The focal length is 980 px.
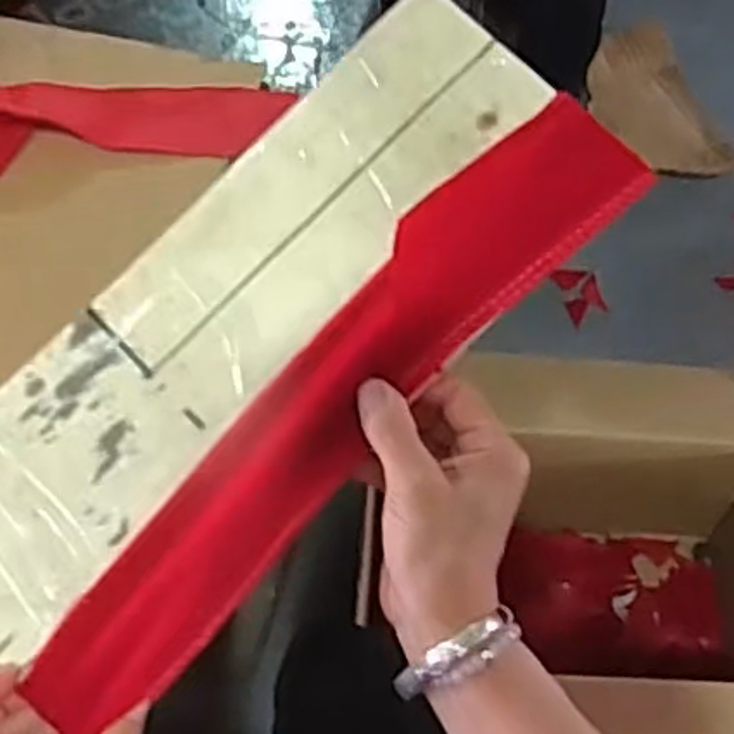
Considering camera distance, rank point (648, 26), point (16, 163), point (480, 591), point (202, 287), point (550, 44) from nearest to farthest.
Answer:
1. point (480, 591)
2. point (202, 287)
3. point (16, 163)
4. point (550, 44)
5. point (648, 26)

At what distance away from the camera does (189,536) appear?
17.25 inches

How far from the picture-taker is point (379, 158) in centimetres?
47.9

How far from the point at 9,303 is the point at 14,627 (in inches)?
9.78

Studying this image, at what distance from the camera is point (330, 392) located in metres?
0.443

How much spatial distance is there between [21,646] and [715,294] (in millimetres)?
1286

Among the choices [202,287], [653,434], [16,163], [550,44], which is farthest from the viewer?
[550,44]

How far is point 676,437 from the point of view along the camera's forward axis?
3.803 feet

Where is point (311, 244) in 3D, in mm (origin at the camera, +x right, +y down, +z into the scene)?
(-26, -58, 474)

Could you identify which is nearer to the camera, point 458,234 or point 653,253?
point 458,234

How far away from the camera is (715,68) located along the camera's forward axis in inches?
75.08

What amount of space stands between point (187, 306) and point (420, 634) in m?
0.189

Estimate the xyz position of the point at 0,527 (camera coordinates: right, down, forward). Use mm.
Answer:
(-167, 73, 453)

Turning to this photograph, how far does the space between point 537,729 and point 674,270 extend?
1218mm

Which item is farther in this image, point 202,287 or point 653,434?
point 653,434

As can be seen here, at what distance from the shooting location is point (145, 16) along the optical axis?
2.621 ft

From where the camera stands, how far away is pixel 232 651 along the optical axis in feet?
3.642

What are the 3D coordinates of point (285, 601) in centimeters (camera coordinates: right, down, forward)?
(-9.4, 27.1, 112.7)

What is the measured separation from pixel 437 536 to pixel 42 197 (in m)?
0.410

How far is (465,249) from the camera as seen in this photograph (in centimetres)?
45.1

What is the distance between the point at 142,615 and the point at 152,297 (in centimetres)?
14.9

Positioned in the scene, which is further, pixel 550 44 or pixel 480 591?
pixel 550 44

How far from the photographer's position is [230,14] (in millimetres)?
804
